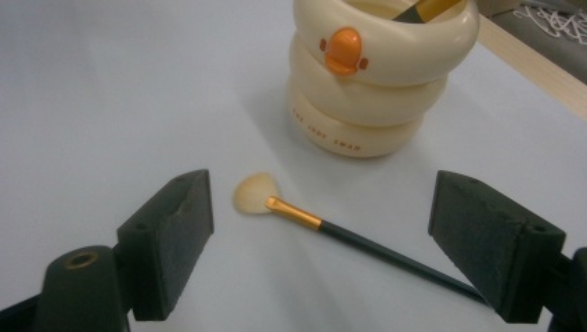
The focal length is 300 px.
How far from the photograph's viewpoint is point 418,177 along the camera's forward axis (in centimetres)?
21.1

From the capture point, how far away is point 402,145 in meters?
0.21

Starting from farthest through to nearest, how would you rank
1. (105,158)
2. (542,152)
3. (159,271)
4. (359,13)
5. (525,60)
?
1. (525,60)
2. (542,152)
3. (105,158)
4. (359,13)
5. (159,271)

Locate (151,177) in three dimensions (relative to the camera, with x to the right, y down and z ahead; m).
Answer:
(-0.090, 0.007, 0.191)

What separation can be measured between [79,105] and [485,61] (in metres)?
0.36

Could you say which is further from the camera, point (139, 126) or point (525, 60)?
point (525, 60)

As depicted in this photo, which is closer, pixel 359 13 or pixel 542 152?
pixel 359 13

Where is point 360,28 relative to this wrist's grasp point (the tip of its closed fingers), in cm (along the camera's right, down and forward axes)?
(2.2, -7.1, 2.3)

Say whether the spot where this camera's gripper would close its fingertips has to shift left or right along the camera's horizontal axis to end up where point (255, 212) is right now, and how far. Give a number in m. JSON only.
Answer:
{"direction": "left", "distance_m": 0.031}

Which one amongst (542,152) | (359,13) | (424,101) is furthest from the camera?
(542,152)

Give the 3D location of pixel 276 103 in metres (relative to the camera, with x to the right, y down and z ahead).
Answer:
(-0.013, -0.051, 0.238)

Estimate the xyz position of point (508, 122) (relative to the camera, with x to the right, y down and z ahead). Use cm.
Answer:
(18.4, -3.8, 25.3)

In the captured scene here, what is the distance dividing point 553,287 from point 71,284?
95 mm

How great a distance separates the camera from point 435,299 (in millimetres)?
165

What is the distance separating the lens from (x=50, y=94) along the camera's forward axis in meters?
0.22

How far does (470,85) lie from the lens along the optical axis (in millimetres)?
277

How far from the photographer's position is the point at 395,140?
0.651 feet

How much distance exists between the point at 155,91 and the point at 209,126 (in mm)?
56

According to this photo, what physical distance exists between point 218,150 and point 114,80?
0.358 ft

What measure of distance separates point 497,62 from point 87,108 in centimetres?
37.2

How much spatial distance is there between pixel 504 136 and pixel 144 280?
277 millimetres

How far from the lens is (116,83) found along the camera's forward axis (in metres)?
0.23

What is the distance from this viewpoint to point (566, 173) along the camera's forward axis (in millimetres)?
228

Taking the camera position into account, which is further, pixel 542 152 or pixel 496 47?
pixel 496 47

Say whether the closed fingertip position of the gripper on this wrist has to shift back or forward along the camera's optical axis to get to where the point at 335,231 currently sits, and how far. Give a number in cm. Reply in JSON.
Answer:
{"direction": "forward", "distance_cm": 6.3}

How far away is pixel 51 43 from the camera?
0.25 m

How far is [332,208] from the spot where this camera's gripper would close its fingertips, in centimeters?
8.3
